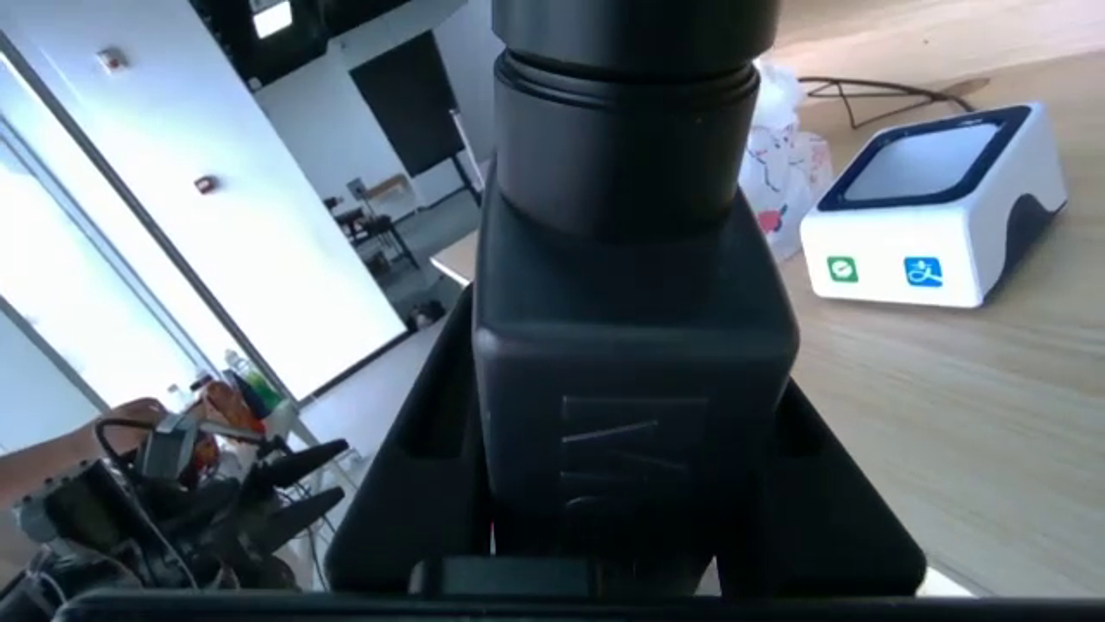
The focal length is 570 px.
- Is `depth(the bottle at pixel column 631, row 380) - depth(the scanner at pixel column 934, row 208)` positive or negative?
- negative
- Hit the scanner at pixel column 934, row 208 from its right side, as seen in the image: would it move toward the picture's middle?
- yes
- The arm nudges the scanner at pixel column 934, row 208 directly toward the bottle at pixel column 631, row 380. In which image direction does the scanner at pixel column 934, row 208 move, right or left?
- left
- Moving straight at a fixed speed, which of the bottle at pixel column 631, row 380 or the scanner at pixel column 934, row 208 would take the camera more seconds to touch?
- the scanner
